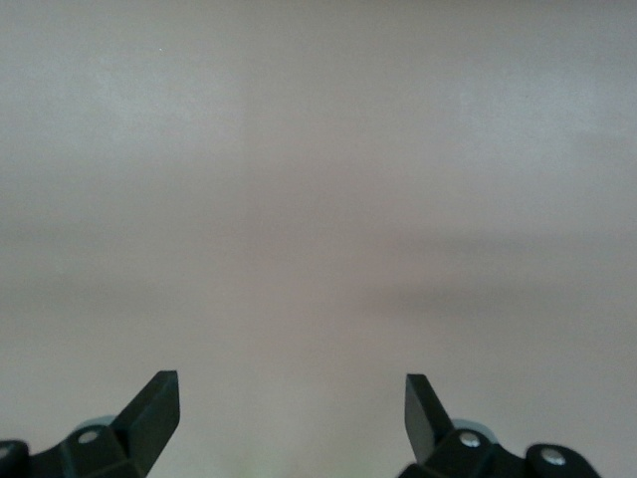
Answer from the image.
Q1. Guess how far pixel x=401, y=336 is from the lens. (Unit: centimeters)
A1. 60.5 cm

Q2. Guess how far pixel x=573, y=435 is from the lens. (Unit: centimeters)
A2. 65.5 cm

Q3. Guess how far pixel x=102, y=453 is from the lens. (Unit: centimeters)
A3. 10.0 cm

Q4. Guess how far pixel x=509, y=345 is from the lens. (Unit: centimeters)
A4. 61.5 cm

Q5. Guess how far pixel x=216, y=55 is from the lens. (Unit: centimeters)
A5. 50.7 cm

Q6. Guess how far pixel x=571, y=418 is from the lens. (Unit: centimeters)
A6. 64.7 cm

